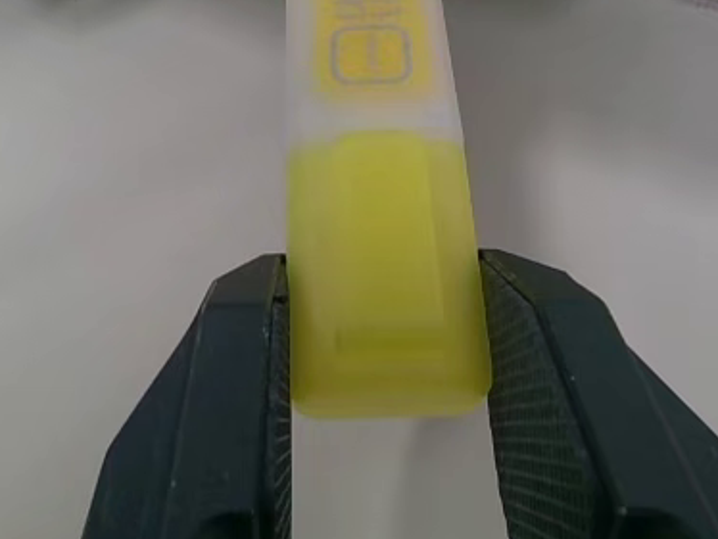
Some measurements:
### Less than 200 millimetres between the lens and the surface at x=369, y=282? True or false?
true

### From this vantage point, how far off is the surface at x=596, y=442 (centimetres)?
6.5 centimetres

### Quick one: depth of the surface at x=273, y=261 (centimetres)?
8.9 centimetres

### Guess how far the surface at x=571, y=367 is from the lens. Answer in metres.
0.070 metres

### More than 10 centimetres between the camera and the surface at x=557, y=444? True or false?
false

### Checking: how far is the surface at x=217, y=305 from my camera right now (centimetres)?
7.7 centimetres

